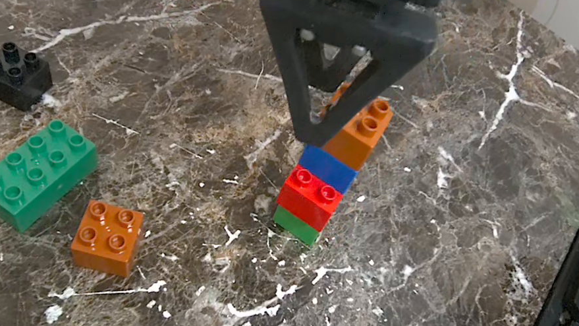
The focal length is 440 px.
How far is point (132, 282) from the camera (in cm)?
26.0
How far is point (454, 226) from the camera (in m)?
0.343
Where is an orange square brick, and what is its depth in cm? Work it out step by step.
Position in the image: (105, 243)
Edge pixels: (78, 230), (137, 246)
Span in pixels = √((137 - 78)² + (246 - 230)²) = 61 px
Actual span ≈ 3.3 cm
Distance from the camera = focal length × actual span / span in pixels = 440 × 3.3 / 61 = 23.8 cm
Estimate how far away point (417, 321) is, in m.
0.292
